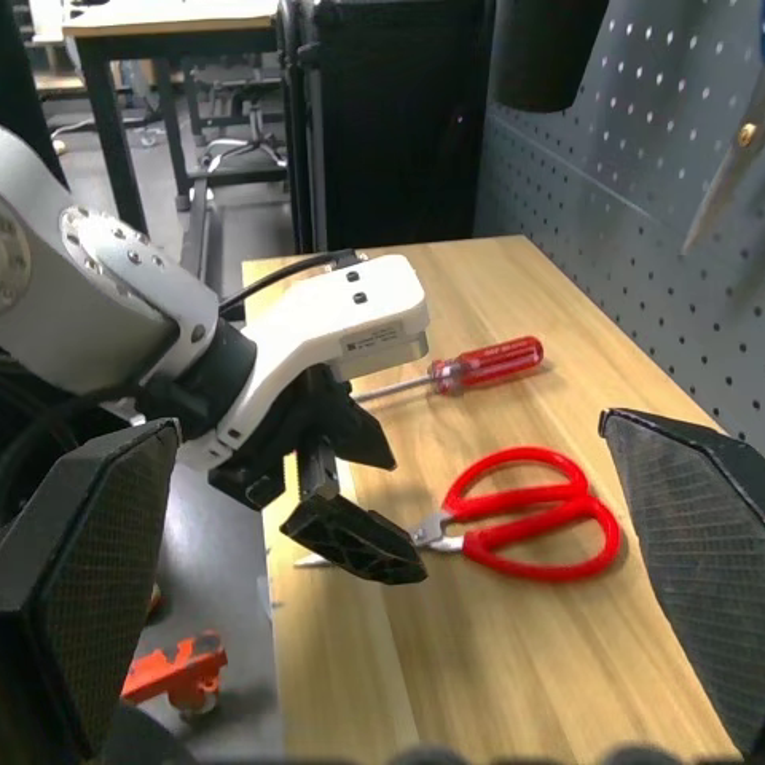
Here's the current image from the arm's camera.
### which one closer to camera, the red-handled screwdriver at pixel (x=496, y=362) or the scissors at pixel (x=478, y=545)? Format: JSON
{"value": "scissors"}

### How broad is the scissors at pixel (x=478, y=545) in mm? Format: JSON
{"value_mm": 88}

